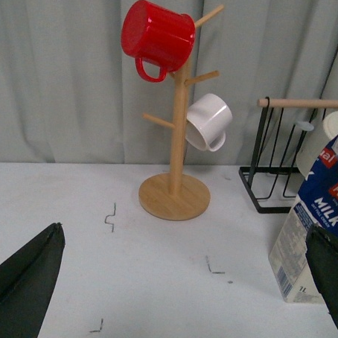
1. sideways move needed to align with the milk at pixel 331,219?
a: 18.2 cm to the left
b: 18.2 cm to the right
b: 18.2 cm to the right
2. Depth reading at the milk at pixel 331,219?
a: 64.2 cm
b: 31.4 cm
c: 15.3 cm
b: 31.4 cm
